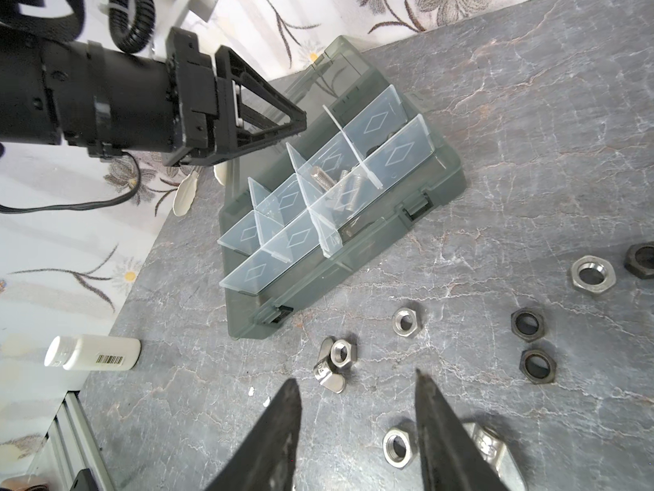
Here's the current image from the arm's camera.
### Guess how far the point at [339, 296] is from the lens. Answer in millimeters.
313

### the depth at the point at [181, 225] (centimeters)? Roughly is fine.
62

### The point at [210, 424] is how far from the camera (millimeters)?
367

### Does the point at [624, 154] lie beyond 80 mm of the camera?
Yes.

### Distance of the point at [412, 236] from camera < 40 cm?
Yes.

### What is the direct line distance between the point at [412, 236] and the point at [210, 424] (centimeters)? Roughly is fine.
33

